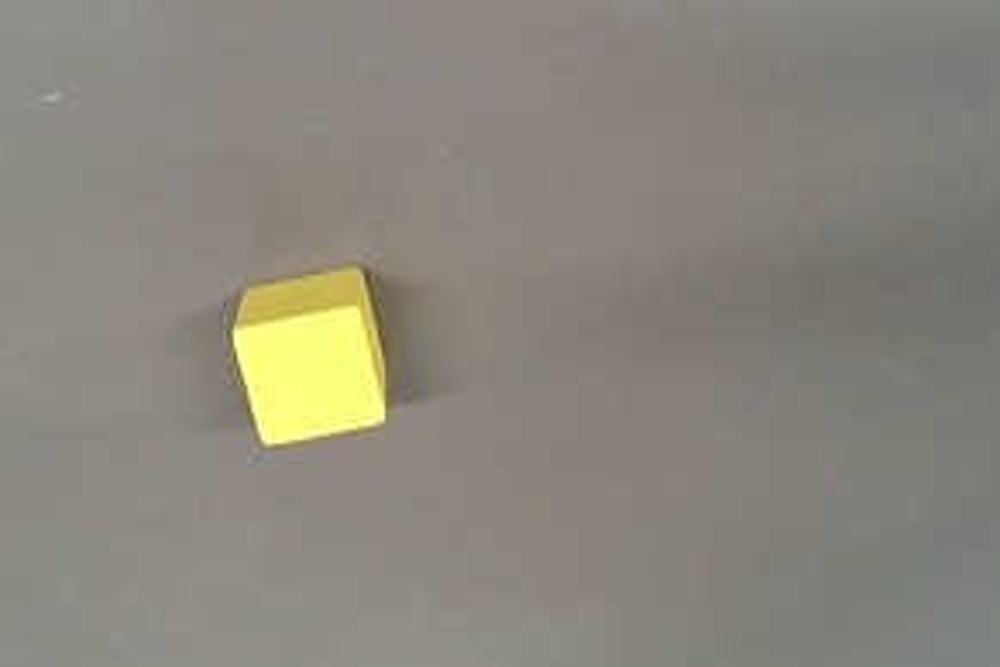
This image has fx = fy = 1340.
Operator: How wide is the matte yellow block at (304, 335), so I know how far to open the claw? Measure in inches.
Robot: Something like 2.0 in.
